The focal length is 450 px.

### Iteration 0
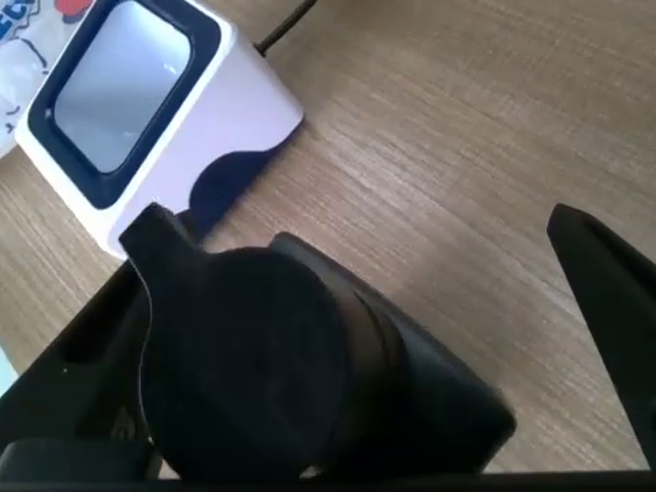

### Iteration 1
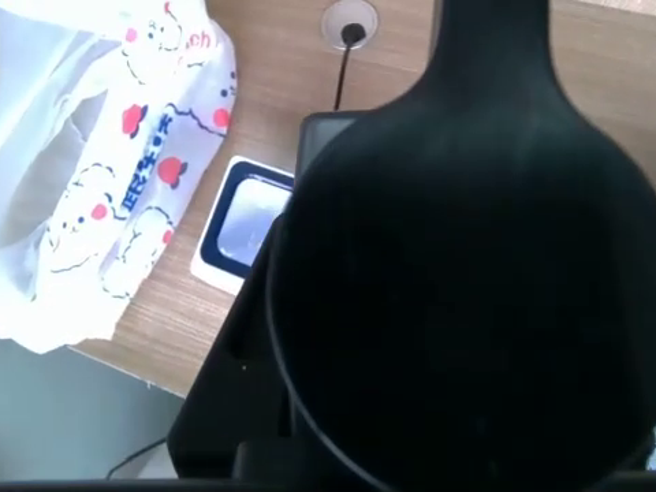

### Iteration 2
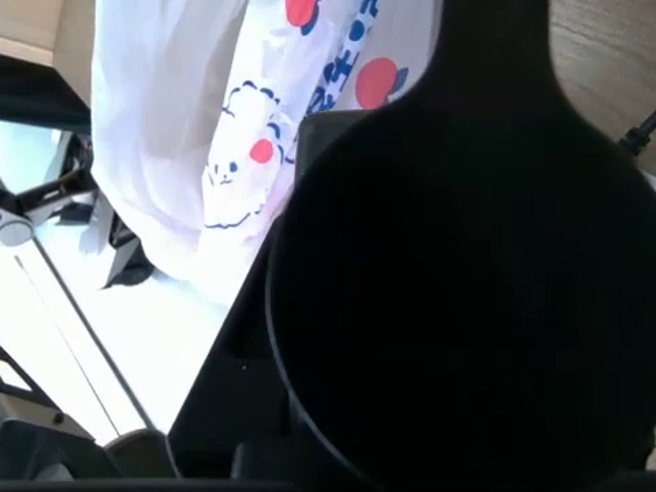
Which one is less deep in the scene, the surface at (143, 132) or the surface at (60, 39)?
The surface at (143, 132).
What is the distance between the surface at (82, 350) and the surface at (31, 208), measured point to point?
786 millimetres.
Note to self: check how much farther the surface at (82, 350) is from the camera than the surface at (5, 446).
1599 millimetres.
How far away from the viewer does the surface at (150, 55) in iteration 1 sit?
398 millimetres.
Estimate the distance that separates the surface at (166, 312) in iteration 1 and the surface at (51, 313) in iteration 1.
95 millimetres.
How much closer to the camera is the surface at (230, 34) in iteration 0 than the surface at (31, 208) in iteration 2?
1409 millimetres.
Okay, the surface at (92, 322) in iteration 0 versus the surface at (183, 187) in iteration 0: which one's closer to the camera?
The surface at (92, 322) in iteration 0.
